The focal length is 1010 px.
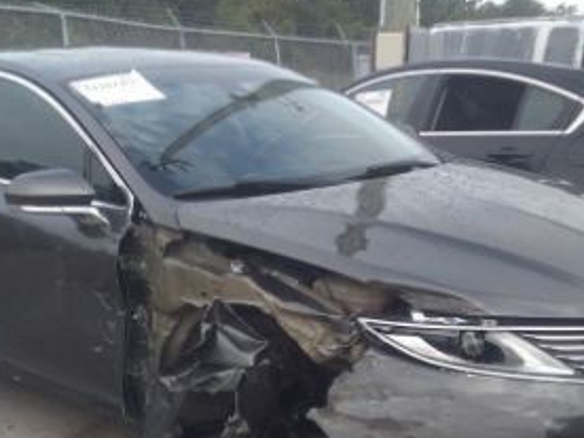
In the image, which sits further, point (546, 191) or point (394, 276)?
point (546, 191)

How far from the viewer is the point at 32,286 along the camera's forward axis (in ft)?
12.8

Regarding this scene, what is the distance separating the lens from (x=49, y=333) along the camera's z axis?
387 cm

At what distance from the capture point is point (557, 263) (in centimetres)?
304

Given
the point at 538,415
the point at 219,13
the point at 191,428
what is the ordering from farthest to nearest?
the point at 219,13, the point at 191,428, the point at 538,415

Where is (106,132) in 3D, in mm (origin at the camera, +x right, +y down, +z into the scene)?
(-689, -318, 3783)

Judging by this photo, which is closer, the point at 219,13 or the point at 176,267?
the point at 176,267

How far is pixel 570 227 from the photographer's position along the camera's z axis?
334 cm

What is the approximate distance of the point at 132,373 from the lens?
360 cm

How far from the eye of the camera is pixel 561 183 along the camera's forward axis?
13.9 feet

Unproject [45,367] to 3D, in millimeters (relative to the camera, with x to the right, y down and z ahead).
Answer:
(-980, 587, 3942)

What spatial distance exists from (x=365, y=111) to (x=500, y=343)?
2147mm

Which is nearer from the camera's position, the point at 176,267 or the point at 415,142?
the point at 176,267

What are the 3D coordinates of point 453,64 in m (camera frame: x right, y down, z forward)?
(1.00, -0.94, 6.34)

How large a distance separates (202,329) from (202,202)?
0.48m

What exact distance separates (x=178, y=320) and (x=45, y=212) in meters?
0.76

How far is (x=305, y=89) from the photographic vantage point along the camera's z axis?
15.3 ft

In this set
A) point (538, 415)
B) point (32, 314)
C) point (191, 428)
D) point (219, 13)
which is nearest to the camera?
point (538, 415)

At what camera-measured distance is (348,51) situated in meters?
18.8

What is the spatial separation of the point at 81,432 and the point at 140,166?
1336mm

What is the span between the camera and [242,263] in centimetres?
324

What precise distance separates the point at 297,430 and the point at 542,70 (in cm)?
340

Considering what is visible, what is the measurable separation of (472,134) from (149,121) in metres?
2.67
